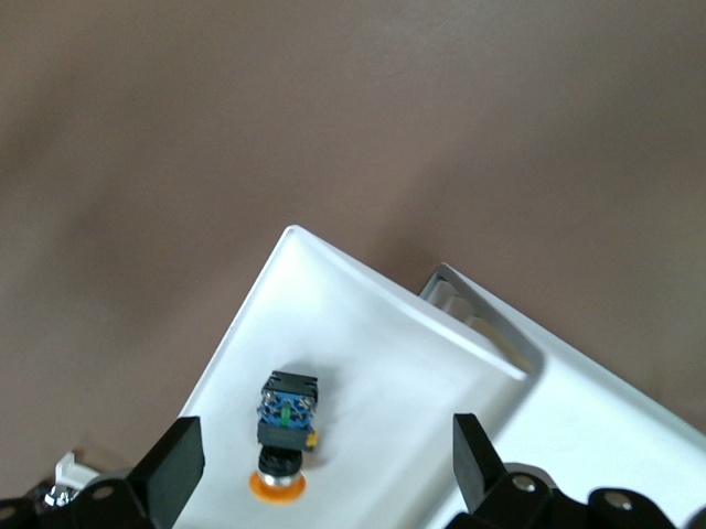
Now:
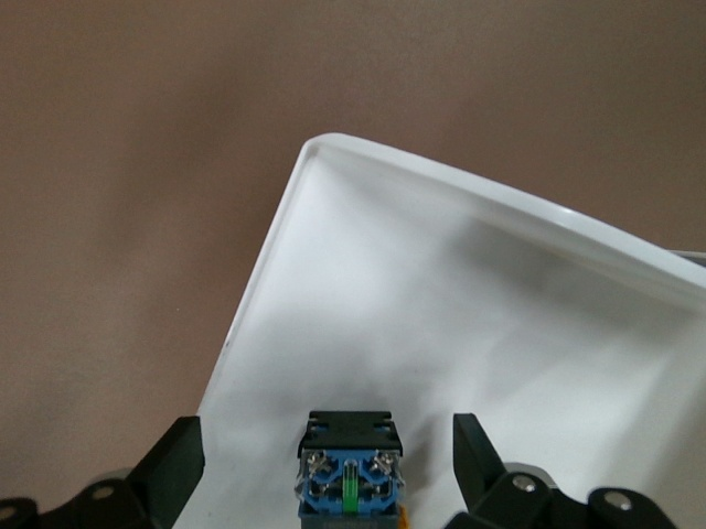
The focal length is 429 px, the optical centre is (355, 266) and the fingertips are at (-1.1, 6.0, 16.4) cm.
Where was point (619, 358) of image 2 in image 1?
[452, 369]
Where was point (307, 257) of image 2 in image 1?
[282, 285]
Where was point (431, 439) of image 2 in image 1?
[340, 396]
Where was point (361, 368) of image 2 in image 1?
[304, 352]
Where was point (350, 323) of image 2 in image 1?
[301, 324]
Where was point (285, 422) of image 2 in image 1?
[259, 373]
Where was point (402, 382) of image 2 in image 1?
[326, 363]
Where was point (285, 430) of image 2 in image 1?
[258, 377]
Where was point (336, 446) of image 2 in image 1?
[281, 390]
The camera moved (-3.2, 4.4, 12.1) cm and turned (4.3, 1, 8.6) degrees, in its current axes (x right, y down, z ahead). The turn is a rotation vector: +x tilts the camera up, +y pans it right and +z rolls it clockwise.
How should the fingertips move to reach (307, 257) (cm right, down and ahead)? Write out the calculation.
Same point in image 1: (282, 285)
Lens distortion: small
With the camera's turn undone = (282, 285) rotated by (-4.3, -1, -8.6) degrees = (280, 329)
Disparity in y = 329 - 257 = 72 px
Pixels from centre = 329 - 266 = 63 px
Depth = (focal length * move down - pixels from centre * move ahead) / disparity = (429 * 4.4 - 63 * 12.1) / 72 = (1887.6 - 762.3) / 72 = 1125.3 / 72 = 15.6 cm
Right of the camera = (x - centre x) * depth / focal length = (307 - 355) * 15.6 / 429 = -1.7 cm
Down from the camera = (y - centre y) * depth / focal length = (257 - 266) * 15.6 / 429 = -0.3 cm
From the fingertips = (right, down, depth) - fingertips = (-1.7, -0.3, 15.6) - (-1.1, 6.0, 16.4) = (-0.6, -6.3, -0.8) cm
Is that point where the fingertips would close? no
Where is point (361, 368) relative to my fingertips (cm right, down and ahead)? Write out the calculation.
Same point in image 1: (304, 352)
Lens distortion: small
With the camera's turn undone = (304, 352) rotated by (-4.3, -1, -8.6) degrees = (312, 394)
Disparity in x = 312 - 361 = -49 px
Pixels from centre = 312 - 355 = -43 px
Depth = (focal length * move right - pixels from centre * move ahead) / disparity = (429 * (-3.2) - (-43) * 12.1) / (-49) = (-1372.8 - (-520.3)) / (-49) = -852.5 / (-49) = 17.4 cm
Right of the camera = (x - centre x) * depth / focal length = (361 - 355) * 17.4 / 429 = 0.2 cm
Down from the camera = (y - centre y) * depth / focal length = (368 - 266) * 17.4 / 429 = 4.1 cm
From the fingertips = (right, down, depth) - fingertips = (0.2, 4.1, 17.4) - (-1.1, 6.0, 16.4) = (1.3, -1.9, 1.0) cm
Is that point where the fingertips would close? maybe
